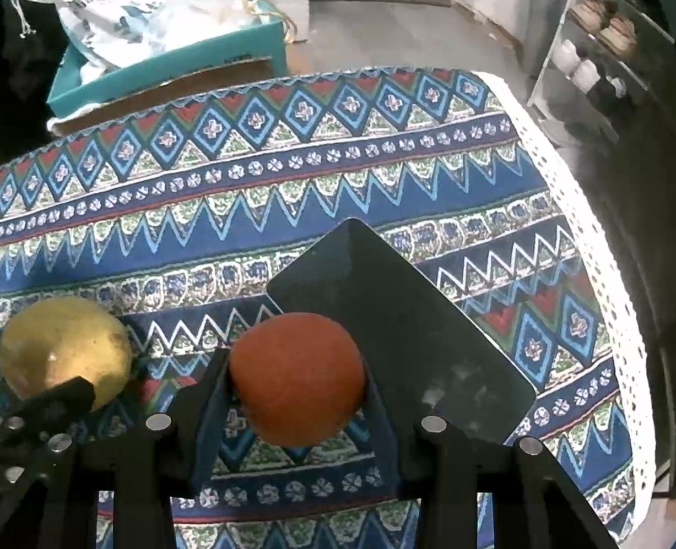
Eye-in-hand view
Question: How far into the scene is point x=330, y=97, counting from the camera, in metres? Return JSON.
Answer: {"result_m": 0.241}

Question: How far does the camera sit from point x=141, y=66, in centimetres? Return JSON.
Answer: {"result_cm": 32.3}

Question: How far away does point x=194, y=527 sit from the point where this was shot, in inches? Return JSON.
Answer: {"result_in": 5.0}

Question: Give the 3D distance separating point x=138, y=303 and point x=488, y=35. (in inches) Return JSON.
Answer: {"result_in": 64.7}

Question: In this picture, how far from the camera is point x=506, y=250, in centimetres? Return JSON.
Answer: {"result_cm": 20.0}

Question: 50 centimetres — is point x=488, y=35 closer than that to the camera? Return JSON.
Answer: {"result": false}

